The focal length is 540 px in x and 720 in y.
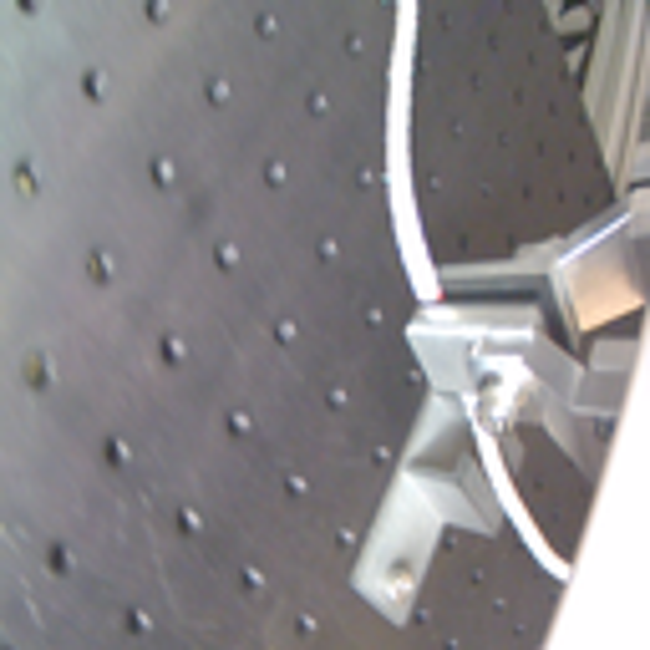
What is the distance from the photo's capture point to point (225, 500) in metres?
0.144

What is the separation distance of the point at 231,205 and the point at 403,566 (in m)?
0.107

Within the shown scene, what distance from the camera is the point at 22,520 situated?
11.1 centimetres

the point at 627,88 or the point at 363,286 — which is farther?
the point at 627,88

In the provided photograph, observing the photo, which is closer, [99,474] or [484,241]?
[99,474]

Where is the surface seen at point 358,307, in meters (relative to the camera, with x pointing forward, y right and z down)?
(0.172, 0.012, -0.005)

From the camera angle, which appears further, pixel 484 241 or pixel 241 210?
pixel 484 241

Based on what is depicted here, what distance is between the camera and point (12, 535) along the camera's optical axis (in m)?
0.110

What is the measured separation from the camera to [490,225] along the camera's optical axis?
0.710ft

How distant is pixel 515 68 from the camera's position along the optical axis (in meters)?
0.233

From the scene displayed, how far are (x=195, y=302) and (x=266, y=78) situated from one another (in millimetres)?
54

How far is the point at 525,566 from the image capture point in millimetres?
236

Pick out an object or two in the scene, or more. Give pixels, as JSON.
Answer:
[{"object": "cable", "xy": [403, 180]}]

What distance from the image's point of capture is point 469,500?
165 mm

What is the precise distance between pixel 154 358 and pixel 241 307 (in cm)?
2.7

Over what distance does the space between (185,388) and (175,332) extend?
1.1cm

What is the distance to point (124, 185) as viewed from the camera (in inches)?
5.01

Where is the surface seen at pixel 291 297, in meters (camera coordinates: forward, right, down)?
(0.157, -0.009, -0.007)
